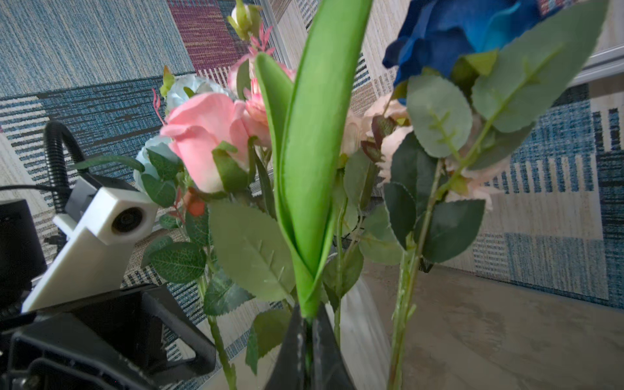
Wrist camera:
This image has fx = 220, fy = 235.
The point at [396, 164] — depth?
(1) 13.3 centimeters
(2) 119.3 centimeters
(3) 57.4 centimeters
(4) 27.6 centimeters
1
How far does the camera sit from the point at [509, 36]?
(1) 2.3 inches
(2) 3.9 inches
2
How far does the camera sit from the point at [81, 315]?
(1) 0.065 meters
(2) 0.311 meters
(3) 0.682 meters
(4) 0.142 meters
4
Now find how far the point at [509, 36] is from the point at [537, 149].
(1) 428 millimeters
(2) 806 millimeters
1
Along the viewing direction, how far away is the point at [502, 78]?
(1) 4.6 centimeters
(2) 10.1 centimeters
2
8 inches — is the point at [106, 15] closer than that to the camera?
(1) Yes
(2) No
2
